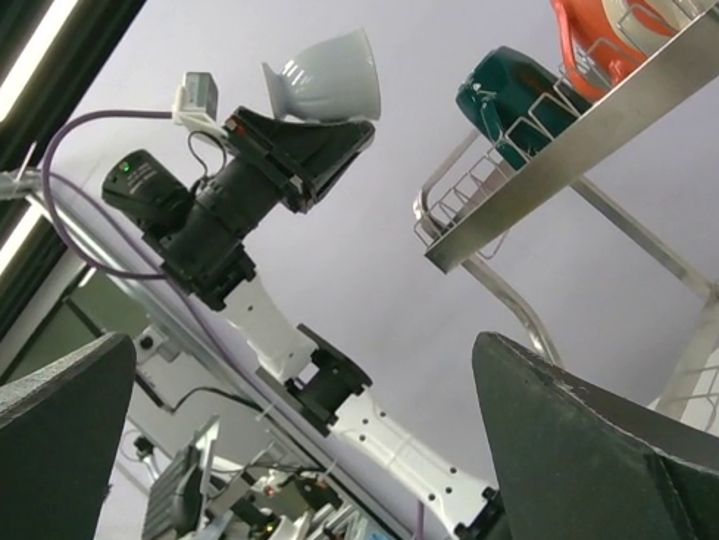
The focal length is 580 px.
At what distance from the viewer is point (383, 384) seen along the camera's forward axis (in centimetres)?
91.7

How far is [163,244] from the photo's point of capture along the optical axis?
492mm

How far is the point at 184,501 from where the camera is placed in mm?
834

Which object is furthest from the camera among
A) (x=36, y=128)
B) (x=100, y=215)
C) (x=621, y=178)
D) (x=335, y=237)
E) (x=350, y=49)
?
(x=36, y=128)

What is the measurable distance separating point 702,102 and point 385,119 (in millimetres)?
409

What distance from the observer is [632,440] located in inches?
3.28

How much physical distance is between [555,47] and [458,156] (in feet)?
0.833

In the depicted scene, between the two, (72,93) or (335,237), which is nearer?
(335,237)

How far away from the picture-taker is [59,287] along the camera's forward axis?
3.616 meters

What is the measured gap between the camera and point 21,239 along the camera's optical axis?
10.370ft

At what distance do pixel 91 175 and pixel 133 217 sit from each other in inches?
21.19

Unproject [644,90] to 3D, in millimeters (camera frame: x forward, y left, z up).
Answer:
(332, -160, 101)

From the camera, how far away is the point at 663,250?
2.356ft

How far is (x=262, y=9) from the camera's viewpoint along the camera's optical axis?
32.98 inches

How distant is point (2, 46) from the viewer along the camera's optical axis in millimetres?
2156

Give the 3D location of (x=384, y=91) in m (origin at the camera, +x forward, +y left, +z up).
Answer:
(0.831, -0.035, 0.256)

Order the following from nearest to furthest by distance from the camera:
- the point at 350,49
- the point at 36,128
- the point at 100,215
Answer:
the point at 350,49 → the point at 100,215 → the point at 36,128

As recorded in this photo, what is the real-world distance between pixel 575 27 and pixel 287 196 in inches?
10.46

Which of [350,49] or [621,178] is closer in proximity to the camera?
[350,49]

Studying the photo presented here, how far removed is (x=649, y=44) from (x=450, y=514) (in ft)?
1.465

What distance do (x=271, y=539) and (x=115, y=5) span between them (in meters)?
2.364

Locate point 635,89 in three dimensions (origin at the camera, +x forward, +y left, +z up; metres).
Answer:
(0.334, -0.156, 0.102)
